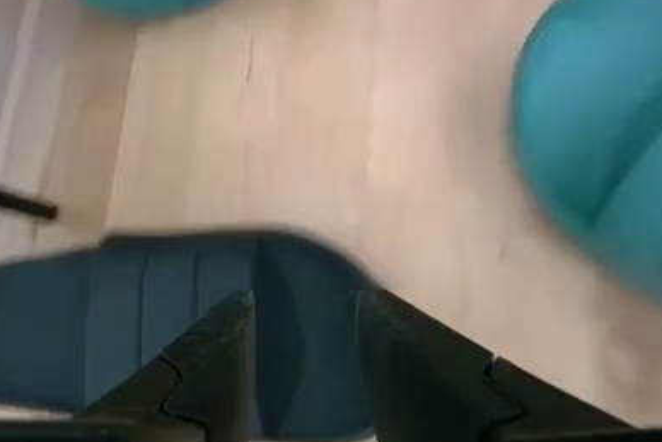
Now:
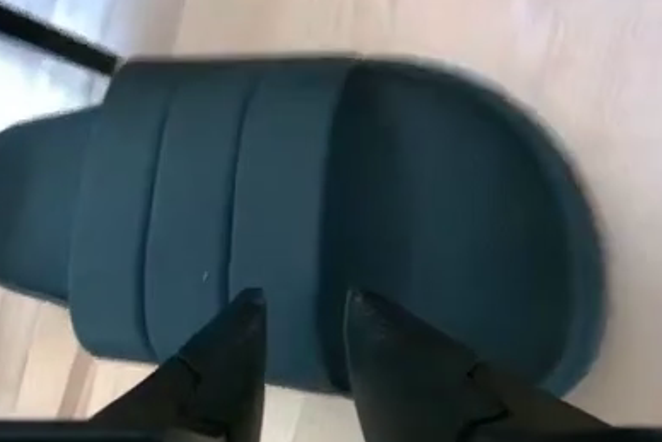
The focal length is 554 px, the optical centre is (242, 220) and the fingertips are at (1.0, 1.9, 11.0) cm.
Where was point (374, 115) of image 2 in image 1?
[275, 274]
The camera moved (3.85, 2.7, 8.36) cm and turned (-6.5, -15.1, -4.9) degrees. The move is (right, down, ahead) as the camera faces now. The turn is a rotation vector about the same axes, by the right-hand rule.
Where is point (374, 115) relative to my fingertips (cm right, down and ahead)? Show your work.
Match in image 1: (275, 274)
Lens distortion: small
With the camera's turn undone = (275, 274) rotated by (6.5, 15.1, 4.9) degrees = (425, 221)
Parallax in y = 221 - 115 = 106 px
Pixels from centre = 221 - 220 = 1 px
Depth = (focal length × move down - pixels from centre × move ahead) / parallax = (554 × 2.7 - 1 × 8.36) / 106 = (1495.8 - 8.36) / 106 = 1487.44 / 106 = 14.0 cm
Right of the camera = (x - centre x) × depth / focal length = (374 - 242) × 14.0 / 554 = 3.3 cm
Down from the camera = (y - centre y) × depth / focal length = (115 - 220) × 14.0 / 554 = -2.7 cm
From the fingertips = (right, down, depth) - fingertips = (3.3, -2.7, 14.0) - (1.0, 1.9, 11.0) = (2.3, -4.6, 3.0) cm
Would the fingertips close on that exact spot? no
